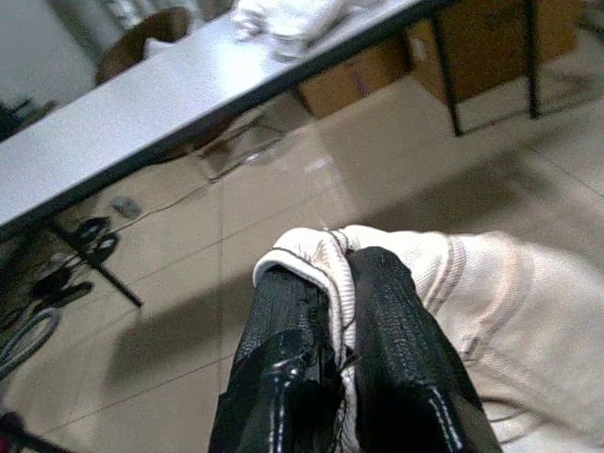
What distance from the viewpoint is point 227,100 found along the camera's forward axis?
437mm

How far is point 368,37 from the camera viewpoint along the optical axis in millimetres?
406

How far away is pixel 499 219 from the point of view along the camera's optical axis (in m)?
0.972

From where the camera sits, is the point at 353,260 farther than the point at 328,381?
Yes

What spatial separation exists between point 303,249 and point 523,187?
1.099 m

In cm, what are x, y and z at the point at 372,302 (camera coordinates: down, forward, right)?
(1.5, 7.3, 1.3)

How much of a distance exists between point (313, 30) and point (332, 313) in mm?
404

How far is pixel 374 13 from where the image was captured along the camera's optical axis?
0.419 metres

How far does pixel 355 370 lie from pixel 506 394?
2.19 inches

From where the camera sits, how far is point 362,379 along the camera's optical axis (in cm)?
6.6

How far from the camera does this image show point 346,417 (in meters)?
0.070

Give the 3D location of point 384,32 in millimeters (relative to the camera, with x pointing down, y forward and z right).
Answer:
(-203, 407, 88)

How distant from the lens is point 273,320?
6.6cm

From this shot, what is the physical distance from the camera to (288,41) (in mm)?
416

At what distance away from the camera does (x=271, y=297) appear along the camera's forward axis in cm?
7.1

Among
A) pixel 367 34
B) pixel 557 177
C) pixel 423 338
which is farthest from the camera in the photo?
pixel 557 177

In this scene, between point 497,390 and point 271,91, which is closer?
point 497,390

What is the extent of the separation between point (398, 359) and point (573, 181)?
113.1 centimetres

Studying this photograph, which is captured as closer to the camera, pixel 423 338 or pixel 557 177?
pixel 423 338

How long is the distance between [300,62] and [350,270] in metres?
0.383

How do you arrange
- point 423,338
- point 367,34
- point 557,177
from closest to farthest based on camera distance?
point 423,338, point 367,34, point 557,177

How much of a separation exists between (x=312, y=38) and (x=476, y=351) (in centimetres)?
39.4

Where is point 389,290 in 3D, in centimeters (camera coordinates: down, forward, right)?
(1.3, 7.4, 1.7)
